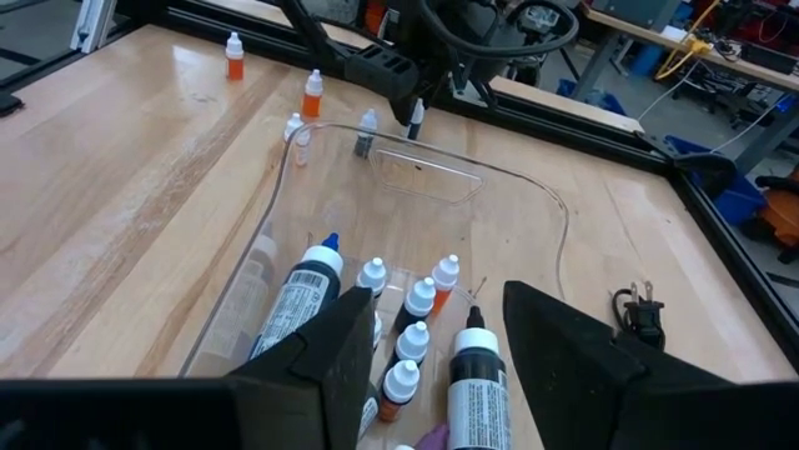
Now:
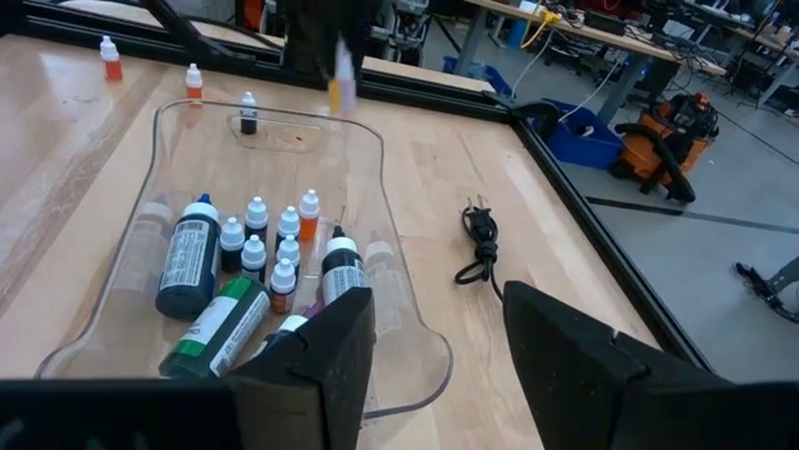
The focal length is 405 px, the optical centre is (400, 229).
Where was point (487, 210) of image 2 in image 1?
[657, 305]
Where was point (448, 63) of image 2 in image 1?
[564, 86]
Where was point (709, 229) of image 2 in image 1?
out of view
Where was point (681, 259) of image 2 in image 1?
out of view
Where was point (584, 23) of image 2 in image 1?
[741, 56]
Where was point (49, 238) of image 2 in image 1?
[129, 262]
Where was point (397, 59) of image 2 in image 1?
[512, 77]
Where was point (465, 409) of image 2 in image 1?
out of view
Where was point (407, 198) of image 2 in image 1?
[543, 263]
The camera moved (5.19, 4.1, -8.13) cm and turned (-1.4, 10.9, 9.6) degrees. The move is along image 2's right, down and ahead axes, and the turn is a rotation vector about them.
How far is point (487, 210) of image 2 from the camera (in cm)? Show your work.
Same point in image 1: (657, 305)
Lens distortion: small
With the camera's turn undone = (657, 305) rotated by (1.4, -10.9, -9.6) degrees = (566, 255)
Shift in x = 566 − 487 = 79 px
Pixels from centre = 566 − 400 = 166 px
Depth = (focal length × move right − pixels from centre × move ahead) / shift = (405 × 5.19 − 166 × (-8.13)) / 79 = (2101.95 − (-1349.58)) / 79 = 3451.53 / 79 = 43.7 cm
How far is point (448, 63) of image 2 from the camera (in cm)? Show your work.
Same point in image 1: (564, 86)
Lens distortion: small
With the camera's turn undone = (564, 86) rotated by (1.4, -10.9, -9.6) degrees = (456, 64)
Shift in x = 456 − 448 = 8 px, too small to triangulate
Depth by eye ≈ 307.6 cm
